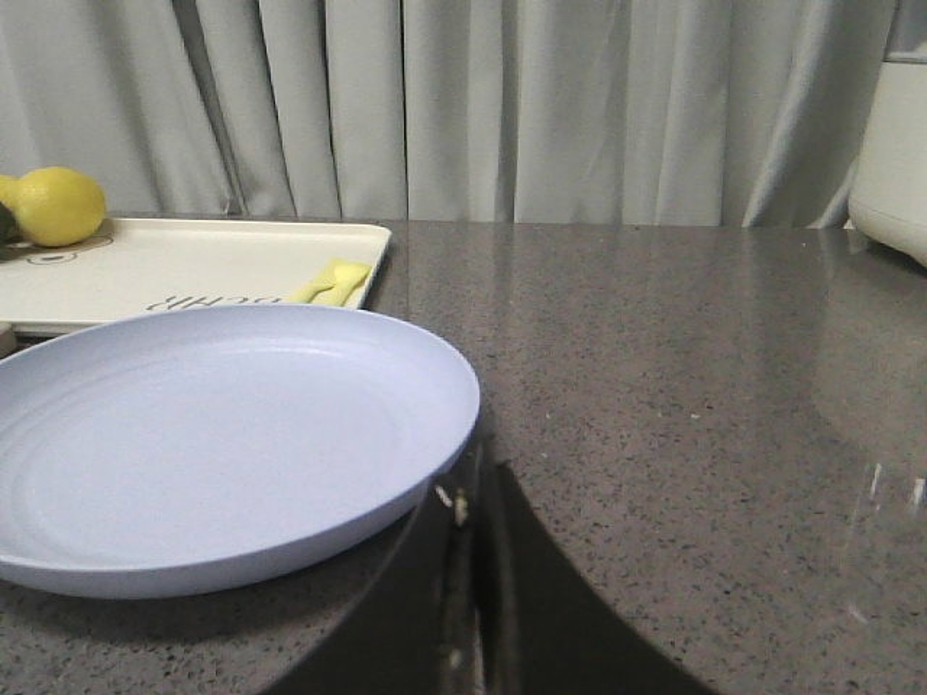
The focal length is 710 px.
1. Along the approach direction, how far must the gripper still advance to reach the plate at pixel (x=217, y=448)? In centimeters, please. Answer in JSON.
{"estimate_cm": 18.1}
2. Looking at this frame, should the TCP go left to align with the plate at pixel (x=217, y=448)? Answer in JSON.
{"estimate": true}
